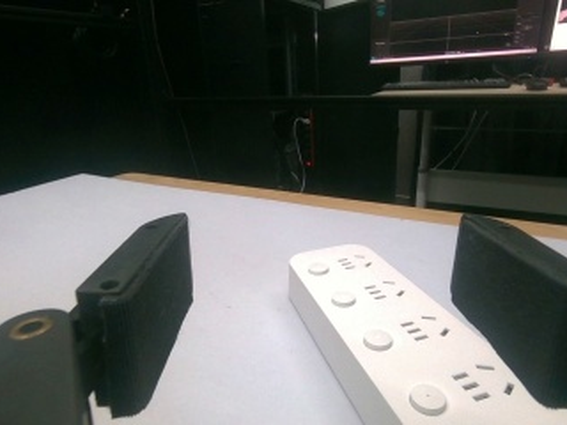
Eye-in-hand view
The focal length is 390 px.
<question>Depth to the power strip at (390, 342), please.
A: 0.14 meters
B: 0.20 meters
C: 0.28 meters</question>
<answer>B</answer>
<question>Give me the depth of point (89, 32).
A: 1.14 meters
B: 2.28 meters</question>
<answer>A</answer>
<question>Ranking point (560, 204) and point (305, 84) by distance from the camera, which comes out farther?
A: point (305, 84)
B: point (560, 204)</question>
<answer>A</answer>
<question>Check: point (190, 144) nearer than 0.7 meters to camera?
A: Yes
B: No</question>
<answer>B</answer>
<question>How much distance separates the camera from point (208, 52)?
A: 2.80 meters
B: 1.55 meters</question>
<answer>B</answer>
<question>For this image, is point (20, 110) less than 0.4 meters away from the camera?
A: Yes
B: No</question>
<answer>B</answer>
